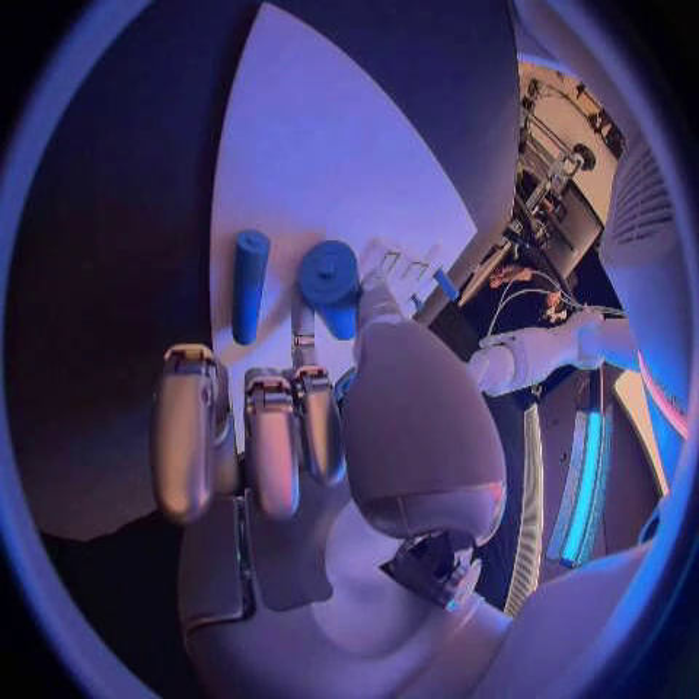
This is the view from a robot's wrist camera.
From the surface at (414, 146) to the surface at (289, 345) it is 15 centimetres.
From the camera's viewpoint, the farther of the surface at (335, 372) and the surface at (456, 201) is the surface at (335, 372).
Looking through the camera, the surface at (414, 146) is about 9 centimetres away.
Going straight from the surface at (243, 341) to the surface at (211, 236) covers 5 centimetres.
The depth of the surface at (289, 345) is 16 centimetres.
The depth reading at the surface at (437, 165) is 12 centimetres.
